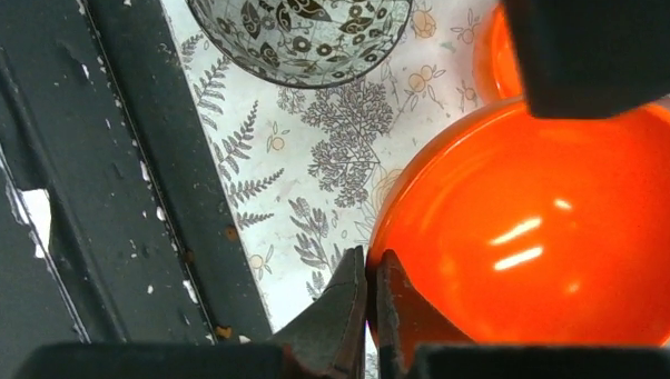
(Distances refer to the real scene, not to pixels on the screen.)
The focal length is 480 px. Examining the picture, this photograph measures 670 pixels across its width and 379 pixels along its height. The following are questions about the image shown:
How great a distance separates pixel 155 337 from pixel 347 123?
0.560 ft

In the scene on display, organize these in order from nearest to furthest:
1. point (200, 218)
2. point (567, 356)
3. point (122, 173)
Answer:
point (567, 356) → point (122, 173) → point (200, 218)

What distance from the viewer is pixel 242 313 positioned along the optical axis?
1.012 feet

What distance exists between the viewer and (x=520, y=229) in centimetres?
16.7

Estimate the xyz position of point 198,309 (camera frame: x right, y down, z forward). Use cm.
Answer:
(-8.0, 7.1, 28.9)

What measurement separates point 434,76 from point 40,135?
0.763ft

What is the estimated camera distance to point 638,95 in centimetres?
5.8

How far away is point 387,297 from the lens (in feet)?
0.329

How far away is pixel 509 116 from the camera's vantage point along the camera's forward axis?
124mm

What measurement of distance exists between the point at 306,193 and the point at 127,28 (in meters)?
0.135

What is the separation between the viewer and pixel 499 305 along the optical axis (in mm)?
169

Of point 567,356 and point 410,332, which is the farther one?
point 410,332

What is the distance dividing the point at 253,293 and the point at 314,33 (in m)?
0.163

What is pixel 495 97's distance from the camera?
284 mm

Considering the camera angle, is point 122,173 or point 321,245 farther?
point 321,245

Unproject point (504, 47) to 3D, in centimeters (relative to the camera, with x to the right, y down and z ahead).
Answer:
(10.1, -8.5, 28.1)

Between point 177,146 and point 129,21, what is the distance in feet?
0.233

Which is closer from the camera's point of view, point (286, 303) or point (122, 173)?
point (122, 173)

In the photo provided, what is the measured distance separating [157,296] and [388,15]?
0.204 metres

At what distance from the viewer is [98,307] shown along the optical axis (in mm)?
272

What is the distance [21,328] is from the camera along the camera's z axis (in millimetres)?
260

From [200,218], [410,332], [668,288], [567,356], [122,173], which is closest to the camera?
[567,356]

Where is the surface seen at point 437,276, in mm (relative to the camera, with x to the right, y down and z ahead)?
(36, 30, 163)
